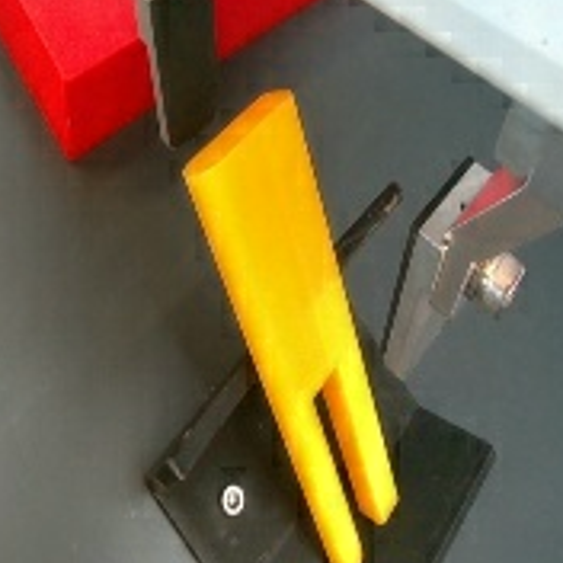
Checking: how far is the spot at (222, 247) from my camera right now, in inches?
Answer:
approx. 5.9 inches
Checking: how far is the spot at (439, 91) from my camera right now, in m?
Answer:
approx. 0.333 metres
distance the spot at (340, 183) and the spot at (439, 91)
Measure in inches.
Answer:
approx. 3.9 inches
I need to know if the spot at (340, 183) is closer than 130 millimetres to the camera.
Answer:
no
